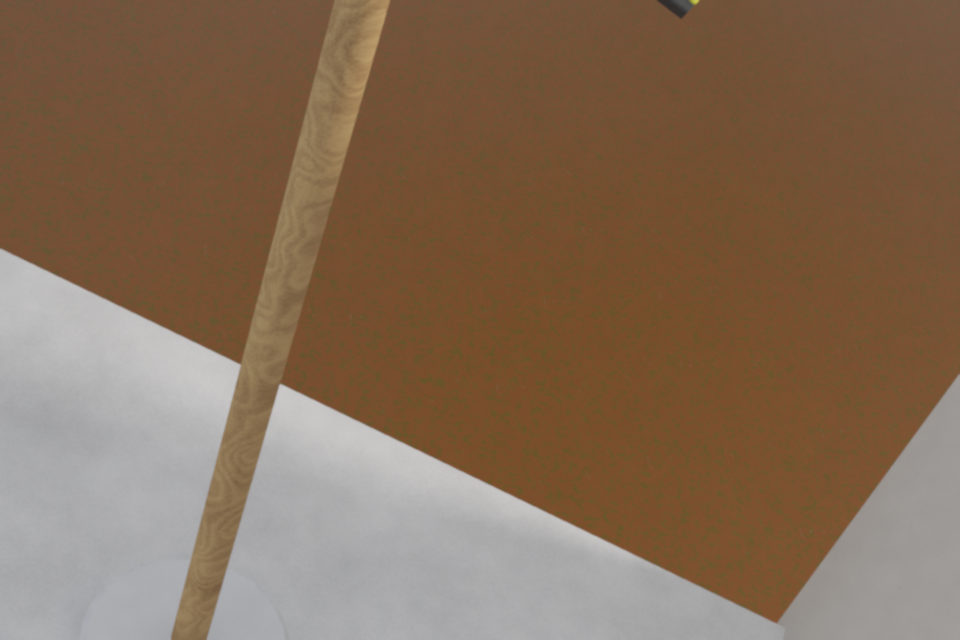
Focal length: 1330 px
<question>Straight-line distance, pixel [154, 40] to pixel [546, 310]? [metres] A rough figure will do.</question>
<answer>0.8</answer>
<question>Straight-line distance, pixel [934, 236] to pixel [414, 402]? [metres] A rough figure will do.</question>
<answer>1.3</answer>
<question>Straight-line distance, pixel [64, 35] to pixel [231, 636]? [metres] A rough figure will do.</question>
<answer>1.9</answer>
<question>camera to pixel [546, 310] distance pls
[metres] A rough figure will do.</question>
<answer>2.0</answer>
<question>In terms of distance to the camera, which is greater: pixel [64, 35] or pixel [138, 588]?</question>
<answer>pixel [64, 35]</answer>
